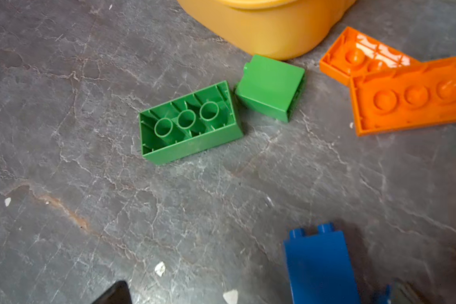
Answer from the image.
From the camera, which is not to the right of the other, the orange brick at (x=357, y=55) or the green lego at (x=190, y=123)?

the green lego

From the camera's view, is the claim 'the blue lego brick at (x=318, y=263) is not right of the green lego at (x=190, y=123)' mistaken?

yes

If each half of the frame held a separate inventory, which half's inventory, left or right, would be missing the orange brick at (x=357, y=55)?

left

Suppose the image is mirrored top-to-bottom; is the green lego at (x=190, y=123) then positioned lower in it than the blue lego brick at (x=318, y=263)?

yes

